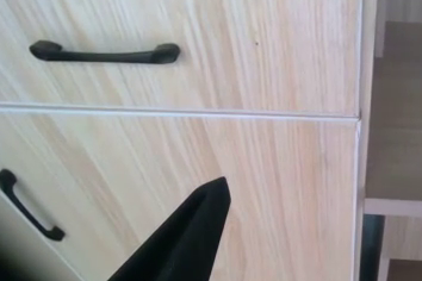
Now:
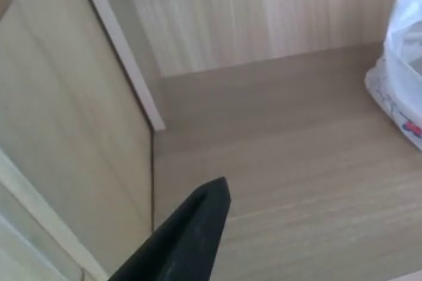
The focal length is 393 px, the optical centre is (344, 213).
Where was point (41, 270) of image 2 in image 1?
[350, 93]
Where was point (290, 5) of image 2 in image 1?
out of view
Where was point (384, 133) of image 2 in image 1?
out of view
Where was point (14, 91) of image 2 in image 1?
out of view
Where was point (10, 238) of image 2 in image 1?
[352, 60]
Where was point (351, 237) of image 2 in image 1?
out of view
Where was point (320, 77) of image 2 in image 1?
out of view
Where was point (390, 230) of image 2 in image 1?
out of view
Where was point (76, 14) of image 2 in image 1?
out of view
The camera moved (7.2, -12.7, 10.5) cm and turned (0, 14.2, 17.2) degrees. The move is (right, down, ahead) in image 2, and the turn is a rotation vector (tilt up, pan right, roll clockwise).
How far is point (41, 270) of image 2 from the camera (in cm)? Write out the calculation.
Same point in image 1: (350, 93)
Lens distortion: small
Without the rotation = (350, 93) rotated by (0, -14.2, -17.2) degrees = (215, 107)
Parallax in x = 215 - 41 = 174 px
Pixels from centre = 215 - 344 = -129 px
Depth = (focal length · move right - pixels from centre · move ahead) / parallax = (393 · 7.2 - (-129) · 10.5) / 174 = (2829.6 - (-1354.5)) / 174 = 4184.1 / 174 = 24.0 cm
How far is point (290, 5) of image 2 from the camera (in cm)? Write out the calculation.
Same point in image 1: out of view, so can't triangulate
Estimated depth ≈ 59.7 cm
